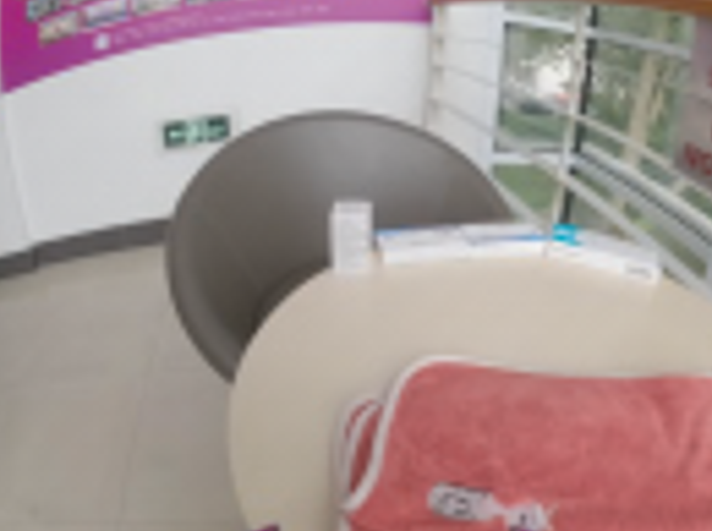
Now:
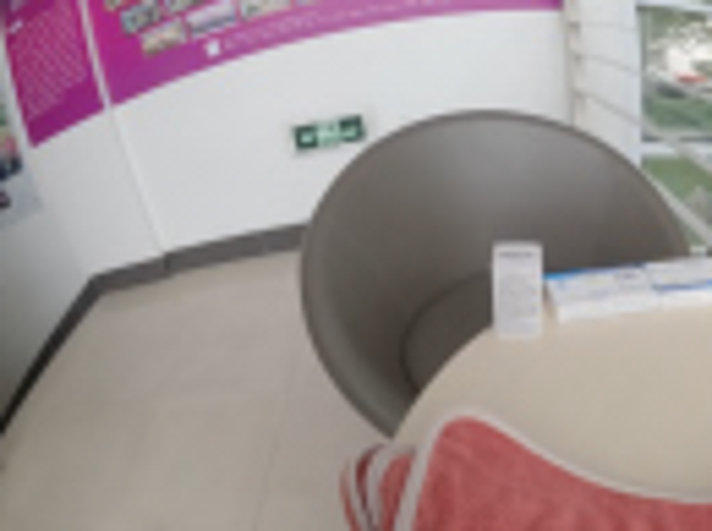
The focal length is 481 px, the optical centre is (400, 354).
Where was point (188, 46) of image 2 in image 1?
[80, 38]
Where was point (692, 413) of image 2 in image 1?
[493, 324]
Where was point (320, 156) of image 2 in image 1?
[185, 153]
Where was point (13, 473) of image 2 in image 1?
out of view
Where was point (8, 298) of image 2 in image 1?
out of view
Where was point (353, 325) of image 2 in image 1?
[211, 295]
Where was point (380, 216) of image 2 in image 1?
[240, 200]
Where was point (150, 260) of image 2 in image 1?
[19, 252]
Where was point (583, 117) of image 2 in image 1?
[436, 125]
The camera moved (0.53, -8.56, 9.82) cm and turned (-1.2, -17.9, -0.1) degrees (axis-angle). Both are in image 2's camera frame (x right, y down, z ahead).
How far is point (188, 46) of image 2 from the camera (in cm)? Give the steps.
Match in image 1: (80, 38)
Lens distortion: too large to triangulate
Estimated depth ≈ 173.9 cm
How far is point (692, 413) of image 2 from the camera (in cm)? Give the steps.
Match in image 1: (493, 324)
Lens distortion: too large to triangulate
Estimated depth ≈ 32.6 cm
